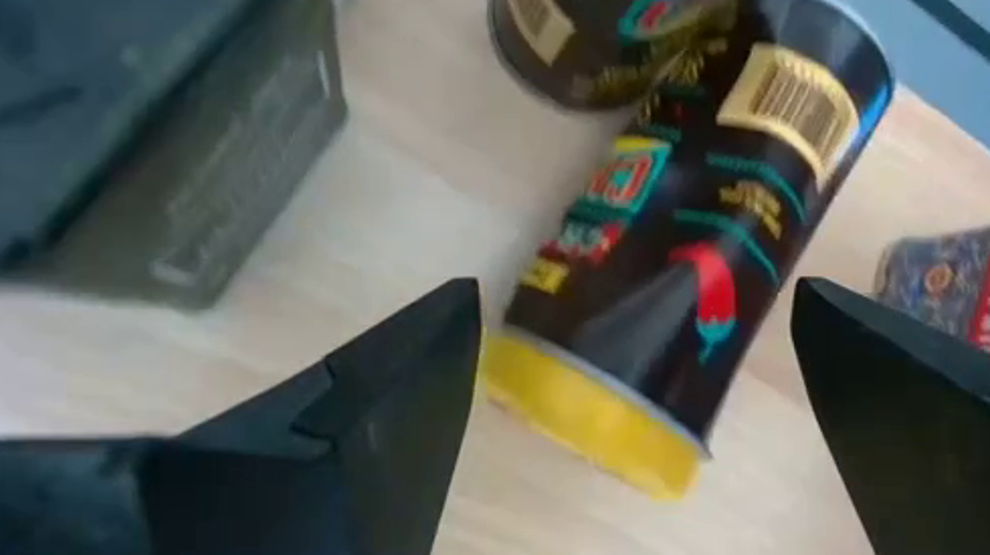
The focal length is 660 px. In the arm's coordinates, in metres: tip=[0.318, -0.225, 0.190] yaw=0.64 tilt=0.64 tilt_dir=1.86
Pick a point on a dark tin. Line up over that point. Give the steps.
Dark tin: pixel (120, 103)
Going straight down, the gripper lands at: (623, 320)
Error right in the picture ≈ -0.068 m
Error up in the picture ≈ 0.018 m
Picture right, in the arm's axes = (cos(yaw), sin(yaw)) = (cos(0.64), sin(0.64)) = (0.802, 0.597)
Picture up, in the arm's axes = (-sin(yaw), cos(yaw)) = (-0.597, 0.802)
Move = error right × picture right + error up × picture up = -0.068 × (0.802, 0.597) + 0.018 × (-0.597, 0.802) = (-0.065, -0.026) m
New position = tip + move = (0.318, -0.225) + (-0.065, -0.026) = (0.253, -0.251) m
Length of the move = √((-0.065)² + (-0.026)²) = 0.070 m
Lined up already (within 0.02 m)? 0.070 ≥ 0.02, so no
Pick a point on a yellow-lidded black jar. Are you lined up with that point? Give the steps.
Yellow-lidded black jar: pixel (696, 285)
Going straight down, the gripper lands at: (623, 320)
Error right in the picture ≈ 0.013 m
Error up in the picture ≈ 0.006 m
Picture right, in the arm's axes = (cos(yaw), sin(yaw)) = (cos(0.64), sin(0.64)) = (0.802, 0.597)
Picture up, in the arm's axes = (-sin(yaw), cos(yaw)) = (-0.597, 0.802)
Move = error right × picture right + error up × picture up = 0.013 × (0.802, 0.597) + 0.006 × (-0.597, 0.802) = (0.007, 0.013) m
New position = tip + move = (0.318, -0.225) + (0.007, 0.013) = (0.325, -0.212) m
Length of the move = √(0.007² + 0.013²) = 0.015 m
Lined up (within 0.02 m)? 0.015 < 0.02, so yes
